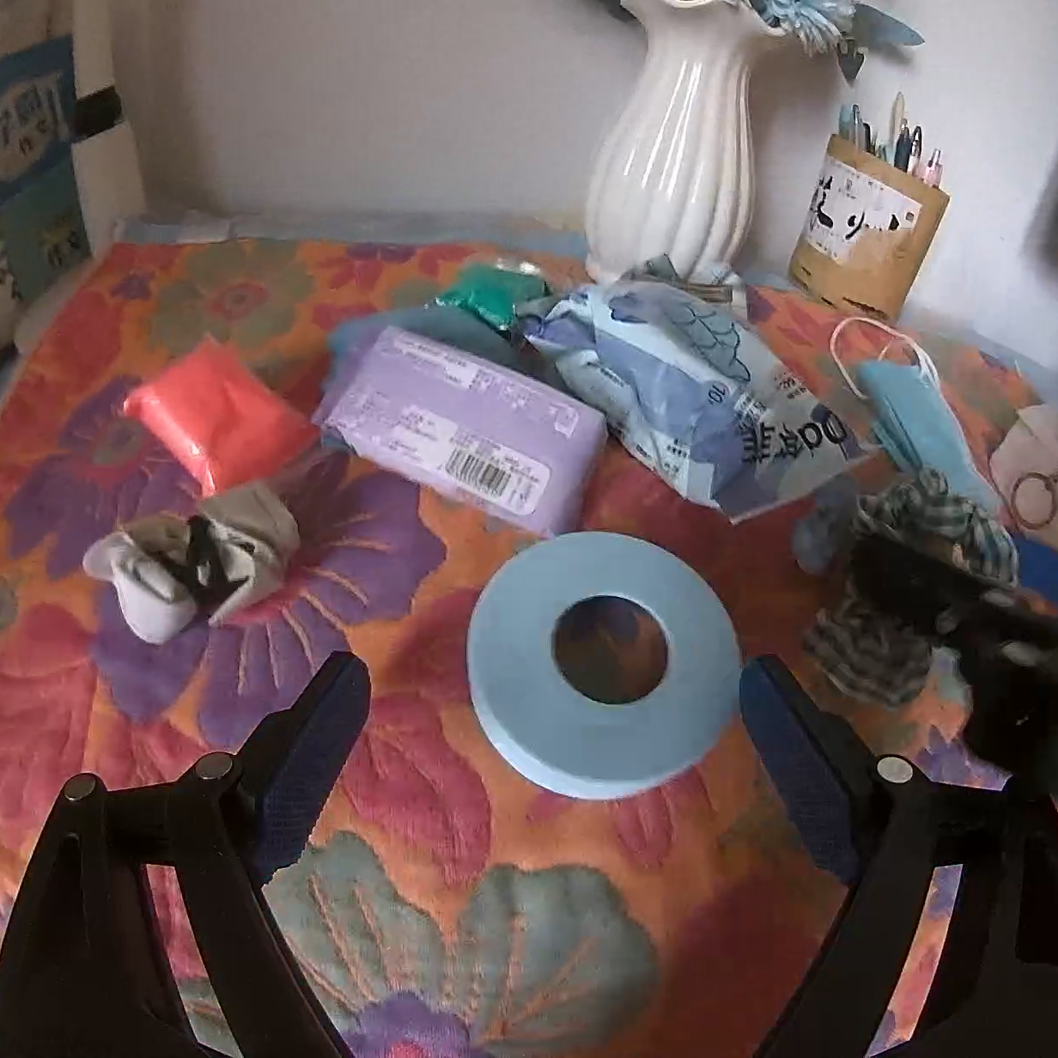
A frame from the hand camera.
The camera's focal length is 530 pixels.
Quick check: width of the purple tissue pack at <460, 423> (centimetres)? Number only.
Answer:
4.2
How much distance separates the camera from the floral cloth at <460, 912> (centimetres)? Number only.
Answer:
9.3
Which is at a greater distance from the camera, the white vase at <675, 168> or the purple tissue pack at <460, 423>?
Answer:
white vase
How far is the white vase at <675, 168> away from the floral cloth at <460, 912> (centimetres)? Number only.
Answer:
28.4
